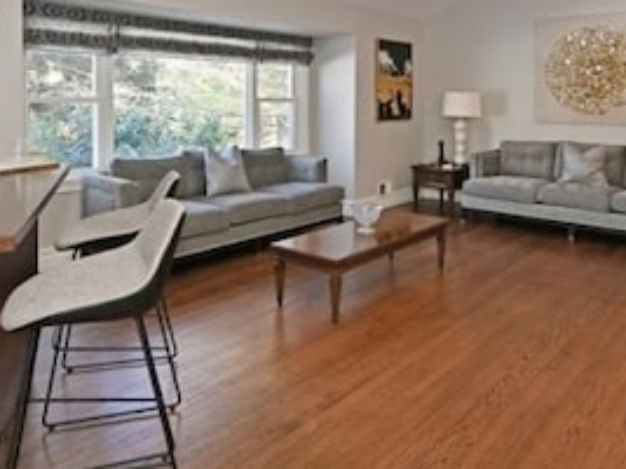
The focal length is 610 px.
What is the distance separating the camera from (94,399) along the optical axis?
101 inches

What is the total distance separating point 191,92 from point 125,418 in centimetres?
381

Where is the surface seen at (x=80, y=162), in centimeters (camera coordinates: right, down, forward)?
(-188, -60, 489)

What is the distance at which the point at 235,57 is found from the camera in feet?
19.2

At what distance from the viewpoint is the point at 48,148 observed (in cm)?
465

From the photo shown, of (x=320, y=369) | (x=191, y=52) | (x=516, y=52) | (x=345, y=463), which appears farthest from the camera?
(x=516, y=52)

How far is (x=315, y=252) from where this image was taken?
3.71 metres

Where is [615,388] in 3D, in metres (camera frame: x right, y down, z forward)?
(1.32, 0.65, 2.80)

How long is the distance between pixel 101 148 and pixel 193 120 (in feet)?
3.45

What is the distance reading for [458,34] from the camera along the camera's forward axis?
7030 mm

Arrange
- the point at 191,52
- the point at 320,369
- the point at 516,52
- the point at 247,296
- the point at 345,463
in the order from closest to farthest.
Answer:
1. the point at 345,463
2. the point at 320,369
3. the point at 247,296
4. the point at 191,52
5. the point at 516,52

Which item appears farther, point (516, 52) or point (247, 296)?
point (516, 52)

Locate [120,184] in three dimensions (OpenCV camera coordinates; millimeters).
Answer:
(-1324, -365, 4181)

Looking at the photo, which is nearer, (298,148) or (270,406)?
(270,406)

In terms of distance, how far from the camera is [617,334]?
135 inches

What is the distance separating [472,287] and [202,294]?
70.4 inches

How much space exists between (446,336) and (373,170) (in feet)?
12.4

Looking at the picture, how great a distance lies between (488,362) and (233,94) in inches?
158

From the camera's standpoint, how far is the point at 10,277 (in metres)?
2.29

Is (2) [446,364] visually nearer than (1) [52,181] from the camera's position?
No

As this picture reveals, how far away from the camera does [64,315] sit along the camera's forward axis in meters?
1.57

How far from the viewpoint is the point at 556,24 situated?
6267mm

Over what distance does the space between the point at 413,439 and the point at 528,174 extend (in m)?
4.50
